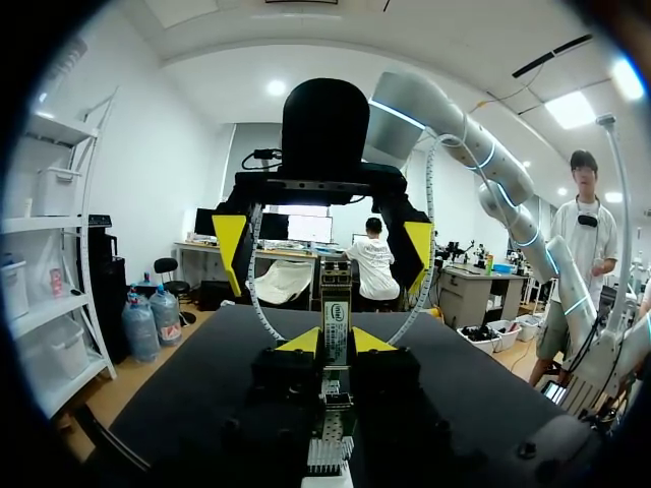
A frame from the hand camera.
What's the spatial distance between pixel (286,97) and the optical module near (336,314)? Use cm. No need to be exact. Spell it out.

Two hundred seventy-five centimetres

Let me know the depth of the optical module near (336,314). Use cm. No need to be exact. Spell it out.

Ten centimetres

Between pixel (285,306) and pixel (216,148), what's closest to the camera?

Pixel (285,306)

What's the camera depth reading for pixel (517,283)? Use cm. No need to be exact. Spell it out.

One hundred seventy-eight centimetres

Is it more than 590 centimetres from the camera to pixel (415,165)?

No

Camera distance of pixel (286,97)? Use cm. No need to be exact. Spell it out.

Two hundred five centimetres

